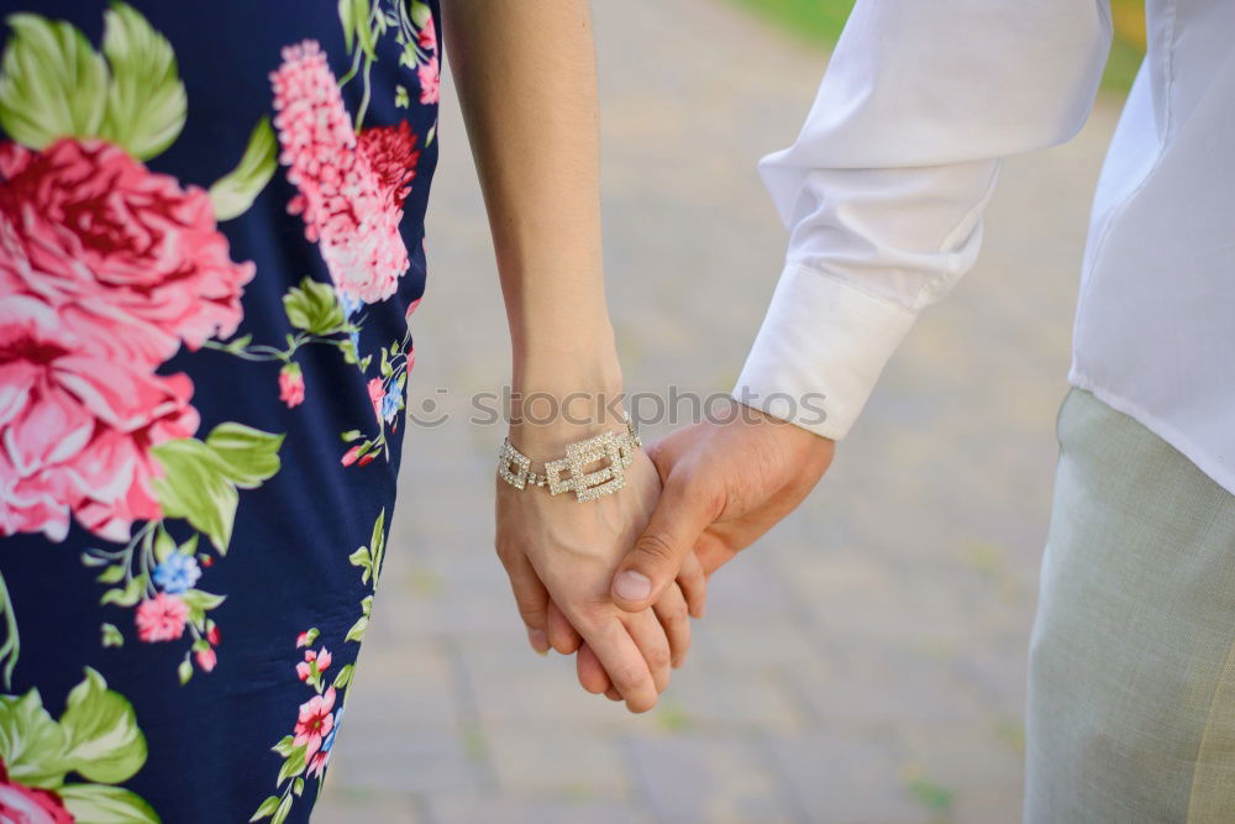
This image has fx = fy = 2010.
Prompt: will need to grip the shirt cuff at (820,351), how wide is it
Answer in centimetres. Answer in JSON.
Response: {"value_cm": 7.6}

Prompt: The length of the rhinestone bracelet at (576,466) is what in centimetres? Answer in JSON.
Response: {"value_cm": 6.2}

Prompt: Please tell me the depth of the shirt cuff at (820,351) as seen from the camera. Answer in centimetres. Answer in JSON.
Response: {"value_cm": 98.9}

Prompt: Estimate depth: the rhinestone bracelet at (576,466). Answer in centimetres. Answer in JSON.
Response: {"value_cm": 90.8}

